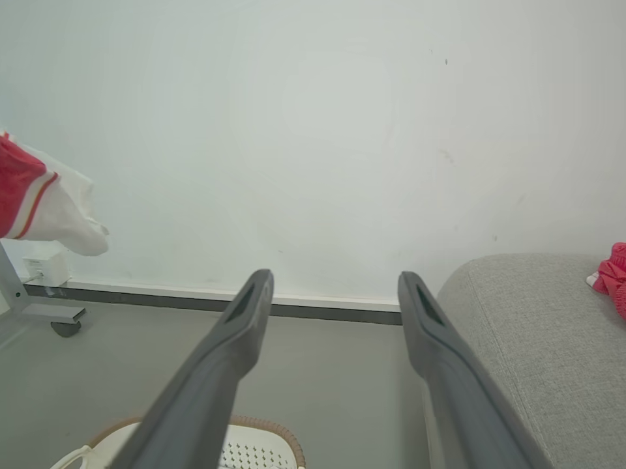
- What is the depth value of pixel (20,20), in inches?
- Looks like 26.8 inches.
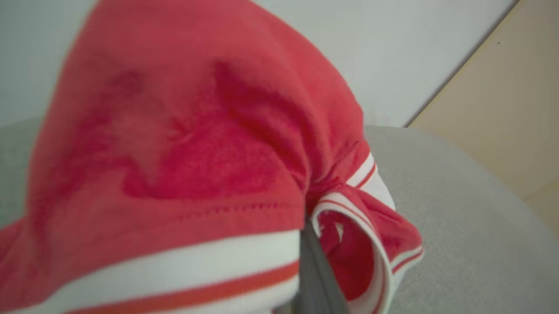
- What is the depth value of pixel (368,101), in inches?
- Looks like 26.9 inches.
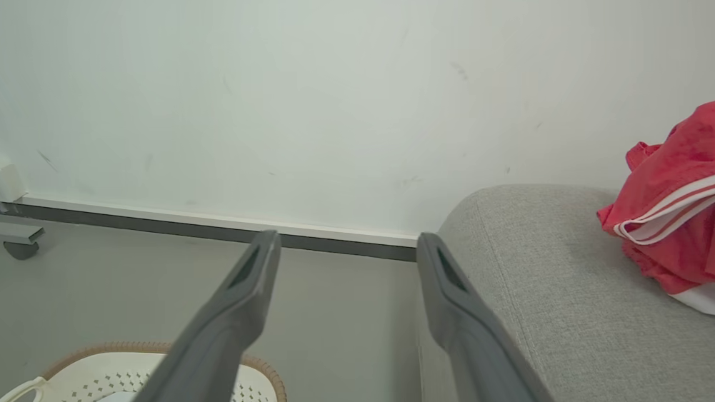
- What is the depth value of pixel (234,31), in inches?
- Looks like 24.3 inches.
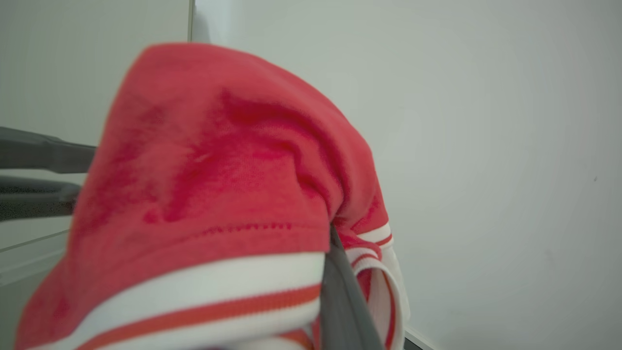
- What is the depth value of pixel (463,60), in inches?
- Looks like 17.6 inches.
